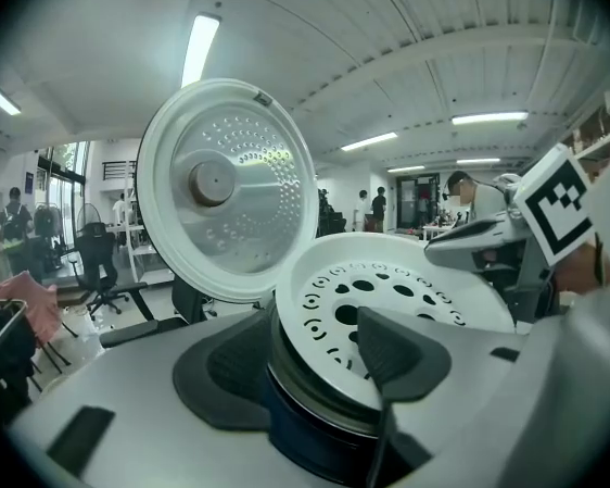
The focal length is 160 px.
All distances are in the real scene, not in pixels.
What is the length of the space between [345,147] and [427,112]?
70.16 inches

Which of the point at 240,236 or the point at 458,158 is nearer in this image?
the point at 240,236

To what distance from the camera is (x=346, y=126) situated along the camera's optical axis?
2.842 metres

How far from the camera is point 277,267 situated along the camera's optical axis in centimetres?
22.4

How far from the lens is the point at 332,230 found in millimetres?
3363

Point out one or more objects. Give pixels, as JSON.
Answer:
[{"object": "tray", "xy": [404, 280]}]

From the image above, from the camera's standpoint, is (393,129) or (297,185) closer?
(297,185)

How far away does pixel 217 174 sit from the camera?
139 mm

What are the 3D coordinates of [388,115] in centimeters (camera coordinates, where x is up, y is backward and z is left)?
(237.5, -230.1, -152.8)

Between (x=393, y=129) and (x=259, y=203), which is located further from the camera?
(x=393, y=129)

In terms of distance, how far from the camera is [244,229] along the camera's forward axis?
181 mm

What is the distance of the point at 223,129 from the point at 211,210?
0.089 meters

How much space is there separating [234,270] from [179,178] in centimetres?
10.3

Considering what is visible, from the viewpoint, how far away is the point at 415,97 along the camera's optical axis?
5.356 ft

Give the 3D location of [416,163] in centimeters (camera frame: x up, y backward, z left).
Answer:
(254.7, -421.1, -355.7)

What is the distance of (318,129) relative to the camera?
9.970 feet

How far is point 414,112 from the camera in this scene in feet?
6.675

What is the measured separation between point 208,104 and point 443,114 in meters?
3.817
